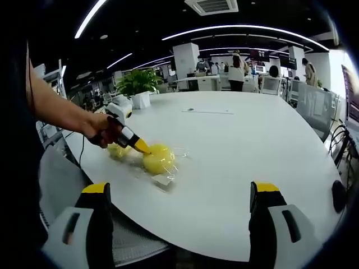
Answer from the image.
what's the real distance the surface at <155, 154> to the block at <157, 157>
Straight line: 0.012 metres.
What is the depth separation between the surface at <155, 154> and the surface at <104, 71>, the farther of the two?
That's about 4.427 metres.
What is the distance between the camera and the block at <157, 157>?
Around 0.286 metres.
What's the camera depth reading for the surface at <170, 130>?
That's 0.490 metres.
depth of the surface at <183, 139>
It's roughly 0.414 metres from the lens.
between the surface at <117, 209> and the surface at <101, 77> which is further from camera
The surface at <101, 77> is the farther one.
dist the surface at <117, 209> to the surface at <101, 77>?
Approximately 6.827 metres.
